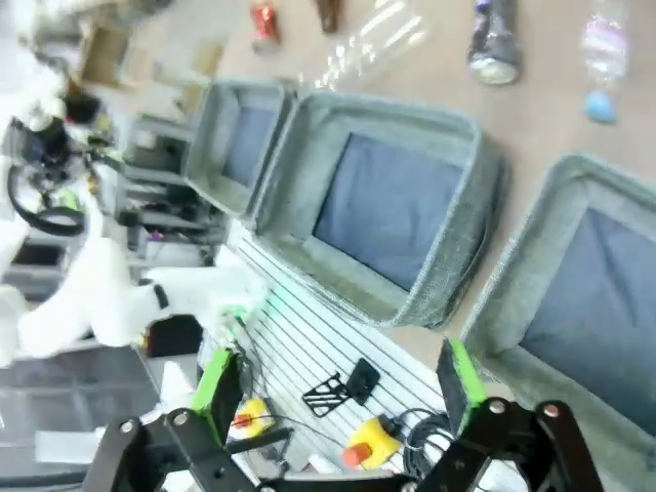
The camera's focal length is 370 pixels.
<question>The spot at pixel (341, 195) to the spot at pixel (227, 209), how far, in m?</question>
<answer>Just about 0.203 m.</answer>
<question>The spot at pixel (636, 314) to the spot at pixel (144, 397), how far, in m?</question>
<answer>Just about 3.876 m.</answer>
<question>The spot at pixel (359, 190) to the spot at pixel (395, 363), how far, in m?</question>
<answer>Just about 0.313 m.</answer>
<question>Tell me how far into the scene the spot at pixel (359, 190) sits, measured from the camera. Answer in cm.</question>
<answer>Approximately 50.9 cm.</answer>
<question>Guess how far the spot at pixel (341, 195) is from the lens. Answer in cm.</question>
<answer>Around 53.0 cm.</answer>
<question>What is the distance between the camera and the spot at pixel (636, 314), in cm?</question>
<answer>That's 26.5 cm.</answer>
